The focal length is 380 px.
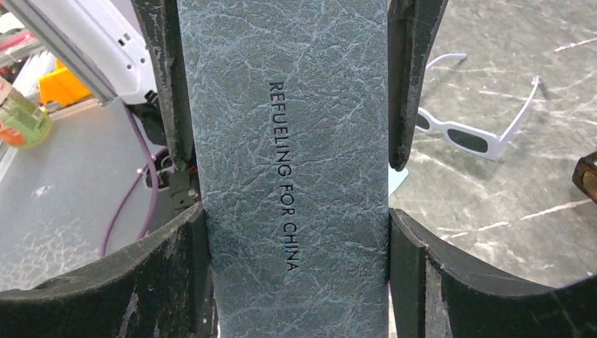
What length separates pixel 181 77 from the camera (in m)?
0.141

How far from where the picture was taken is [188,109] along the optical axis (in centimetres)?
14.5

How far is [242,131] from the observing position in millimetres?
125

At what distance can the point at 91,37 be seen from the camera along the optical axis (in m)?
0.418

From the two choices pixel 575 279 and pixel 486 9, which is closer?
pixel 575 279

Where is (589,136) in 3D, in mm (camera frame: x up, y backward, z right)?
(36, -401, 325)

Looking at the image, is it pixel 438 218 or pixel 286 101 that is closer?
pixel 286 101

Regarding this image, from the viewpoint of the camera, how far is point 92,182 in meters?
0.662

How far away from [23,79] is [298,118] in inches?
48.27

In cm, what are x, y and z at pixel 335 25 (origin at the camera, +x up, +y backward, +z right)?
(4.4, -11.6, 1.1)

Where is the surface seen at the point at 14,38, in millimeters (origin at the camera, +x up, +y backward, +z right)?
(423, -1272, -925)

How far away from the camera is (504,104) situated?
46.8cm

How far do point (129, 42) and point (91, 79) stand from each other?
0.414 m

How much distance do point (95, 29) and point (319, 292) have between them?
0.406 metres

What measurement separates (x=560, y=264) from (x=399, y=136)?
0.297m

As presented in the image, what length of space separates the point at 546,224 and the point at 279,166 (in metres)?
0.351

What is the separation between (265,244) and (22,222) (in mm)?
705

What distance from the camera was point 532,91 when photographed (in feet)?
1.405

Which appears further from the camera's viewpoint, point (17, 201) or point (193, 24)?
point (17, 201)

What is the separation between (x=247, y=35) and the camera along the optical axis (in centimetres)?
11.8

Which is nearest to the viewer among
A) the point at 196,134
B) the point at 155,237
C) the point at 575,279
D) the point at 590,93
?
the point at 155,237

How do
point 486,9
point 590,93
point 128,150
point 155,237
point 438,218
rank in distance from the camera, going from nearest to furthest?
1. point 155,237
2. point 438,218
3. point 590,93
4. point 486,9
5. point 128,150

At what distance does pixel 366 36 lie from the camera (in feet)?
0.379
